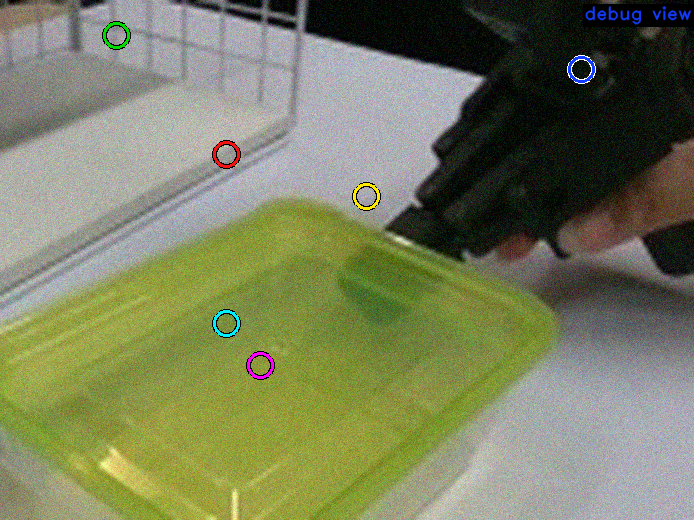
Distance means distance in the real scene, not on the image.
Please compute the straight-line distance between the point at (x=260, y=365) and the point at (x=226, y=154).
roughly 6.8 inches
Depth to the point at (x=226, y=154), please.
roughly 17.8 inches
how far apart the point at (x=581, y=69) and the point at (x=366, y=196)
roughly 6.5 inches
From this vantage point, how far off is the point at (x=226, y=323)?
roughly 11.8 inches
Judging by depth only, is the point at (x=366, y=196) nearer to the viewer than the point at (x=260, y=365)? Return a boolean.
false
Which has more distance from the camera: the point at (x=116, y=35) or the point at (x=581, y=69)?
the point at (x=116, y=35)
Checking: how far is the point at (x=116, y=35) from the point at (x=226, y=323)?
roughly 13.7 inches
